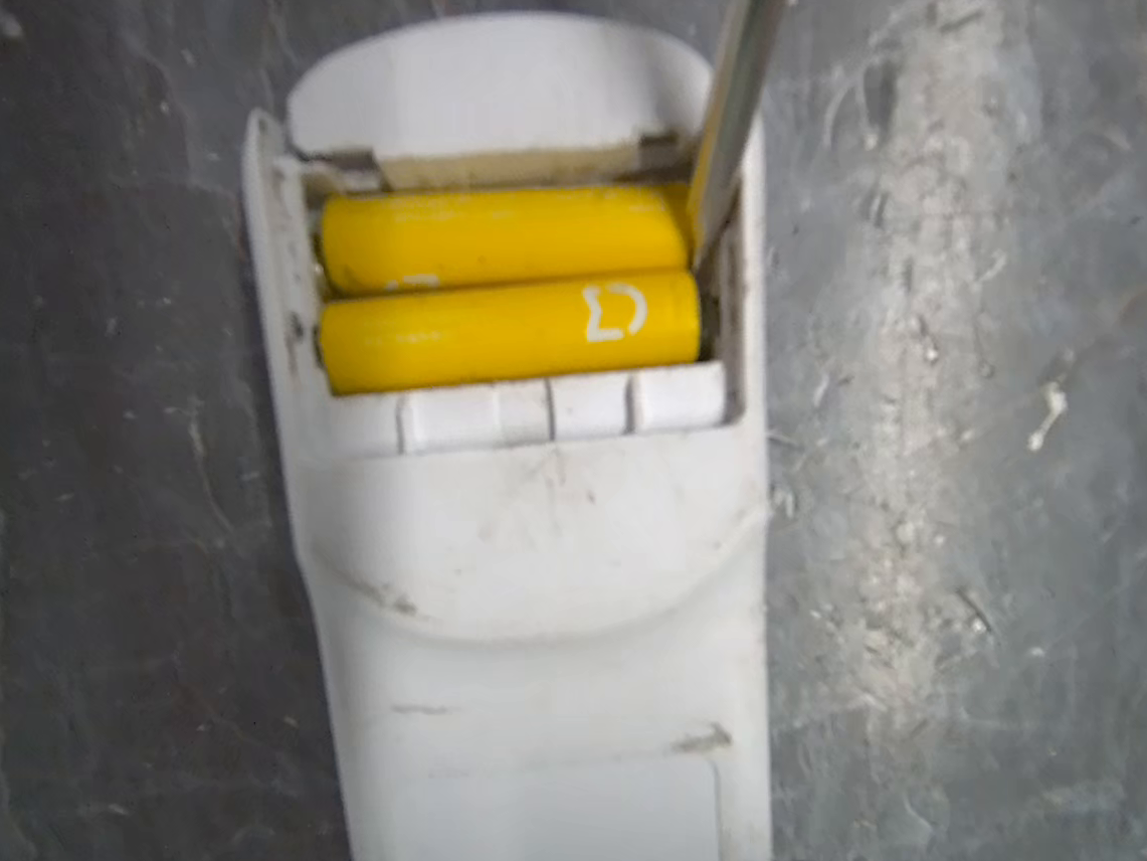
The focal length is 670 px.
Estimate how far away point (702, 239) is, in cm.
7.5
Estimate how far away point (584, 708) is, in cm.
8.0
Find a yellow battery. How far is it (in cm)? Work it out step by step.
Position in the image: (452, 337)
Endpoints: (321, 349), (699, 316)
Apparent span = sqrt((699 - 321)^2 + (349 - 316)^2) = 379 px
Real span: about 4.2 cm
Distance from the camera = focal length * real span / apparent span = 670 * 4.2 / 379 = 7.4 cm
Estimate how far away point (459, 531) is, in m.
0.075
